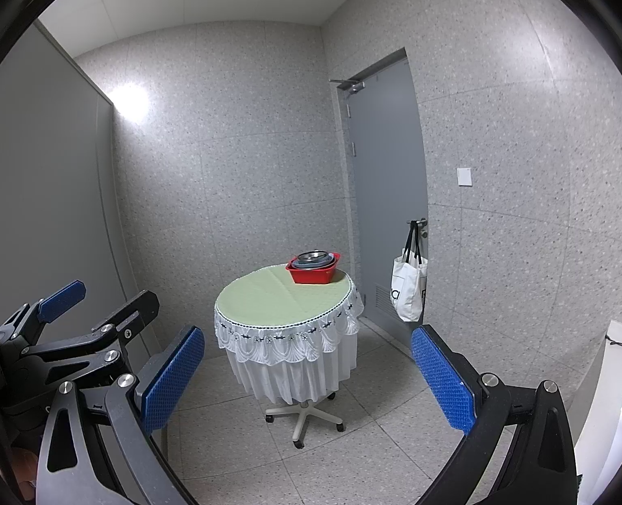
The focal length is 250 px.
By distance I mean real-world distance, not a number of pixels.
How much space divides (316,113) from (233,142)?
29.11 inches

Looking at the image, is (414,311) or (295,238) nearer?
(414,311)

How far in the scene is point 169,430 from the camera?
112.8 cm

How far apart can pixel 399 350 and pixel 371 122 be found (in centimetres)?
178.9

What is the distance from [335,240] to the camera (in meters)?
2.212

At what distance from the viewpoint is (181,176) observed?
1593 mm

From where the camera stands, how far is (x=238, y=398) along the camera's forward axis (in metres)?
1.478

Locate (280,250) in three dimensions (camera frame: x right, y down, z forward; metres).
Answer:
(-0.246, -0.014, 2.034)

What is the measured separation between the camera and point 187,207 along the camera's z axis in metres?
1.663

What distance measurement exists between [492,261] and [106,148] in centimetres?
243.3

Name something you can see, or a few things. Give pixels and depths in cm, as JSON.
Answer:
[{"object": "table", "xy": [267, 296], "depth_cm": 102.5}, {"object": "basin", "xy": [314, 272], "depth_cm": 104.0}]

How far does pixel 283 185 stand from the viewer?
6.291 ft

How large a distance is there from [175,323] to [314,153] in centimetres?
181.2

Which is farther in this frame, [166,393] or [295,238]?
[295,238]

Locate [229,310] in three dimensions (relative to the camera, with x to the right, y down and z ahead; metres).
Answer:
(-0.320, 0.225, 0.926)

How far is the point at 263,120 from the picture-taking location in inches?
68.00

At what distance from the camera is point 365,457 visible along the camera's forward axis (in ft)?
3.131

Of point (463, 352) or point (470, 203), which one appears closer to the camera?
point (470, 203)
